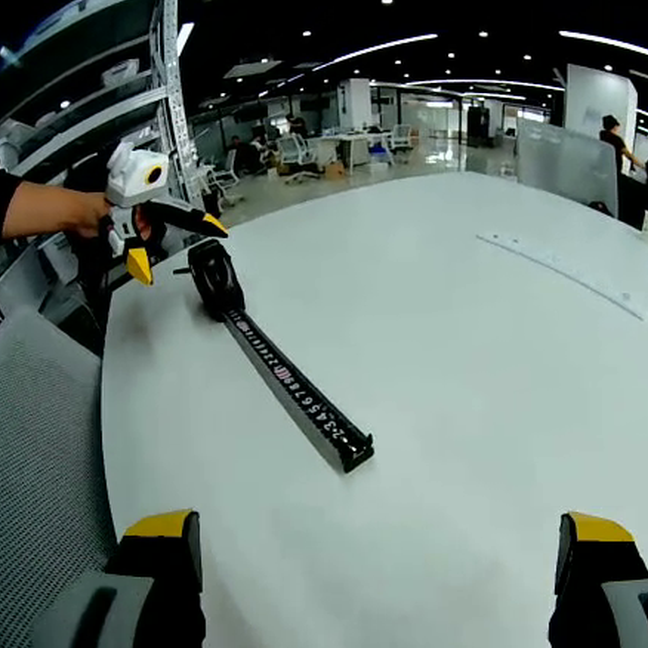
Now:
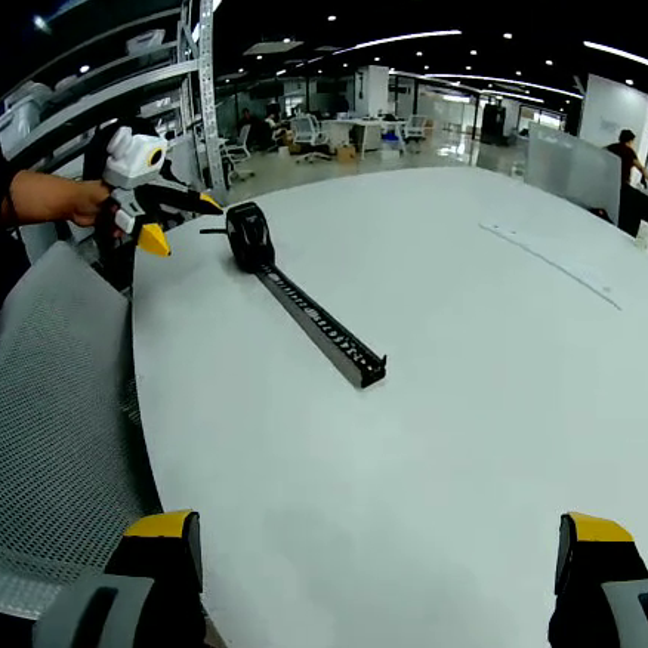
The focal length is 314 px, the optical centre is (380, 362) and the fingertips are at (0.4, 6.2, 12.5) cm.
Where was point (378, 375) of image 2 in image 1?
[363, 456]
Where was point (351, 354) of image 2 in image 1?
[329, 429]
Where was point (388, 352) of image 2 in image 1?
[376, 420]
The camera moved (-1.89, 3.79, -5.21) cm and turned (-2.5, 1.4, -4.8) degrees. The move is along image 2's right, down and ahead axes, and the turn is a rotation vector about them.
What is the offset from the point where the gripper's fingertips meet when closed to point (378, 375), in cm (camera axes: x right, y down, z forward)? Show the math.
In image 1: (363, 456)
Lens distortion: small
Without the rotation = (363, 456) rotated by (2.5, -1.4, 4.8) degrees = (348, 439)
Disparity in y = 439 − 375 = 64 px
Pixels from centre = 439 − 362 = 77 px
Depth = (focal length × move down − pixels from centre × move ahead) / disparity = (314 × 3.79 − 77 × (-5.21)) / 64 = (1190.06 − (-401.17)) / 64 = 1591.23 / 64 = 24.9 cm
Right of the camera = (x − centre x) × depth / focal length = (378 − 380) × 24.9 / 314 = -0.2 cm
Down from the camera = (y − centre y) × depth / focal length = (375 − 362) × 24.9 / 314 = 1.0 cm
Offset = (right, down, depth) − fingertips = (-0.2, 1.0, 24.9) − (0.4, 6.2, 12.5) = (-0.6, -5.2, 12.4) cm
Between the fingers? no
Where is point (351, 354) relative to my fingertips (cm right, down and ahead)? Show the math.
In image 1: (329, 429)
Lens distortion: small
Without the rotation = (329, 429) rotated by (2.5, -1.4, 4.8) degrees = (317, 410)
Disparity in y = 410 − 354 = 56 px
Pixels from centre = 410 − 362 = 48 px
Depth = (focal length × move down − pixels from centre × move ahead) / disparity = (314 × 3.79 − 48 × (-5.21)) / 56 = (1190.06 − (-250.08)) / 56 = 1440.14 / 56 = 25.7 cm
Right of the camera = (x − centre x) × depth / focal length = (351 − 380) × 25.7 / 314 = -2.4 cm
Down from the camera = (y − centre y) × depth / focal length = (354 − 362) × 25.7 / 314 = -0.7 cm
Offset = (right, down, depth) − fingertips = (-2.4, -0.7, 25.7) − (0.4, 6.2, 12.5) = (-2.8, -6.9, 13.2) cm
Between the fingers? no
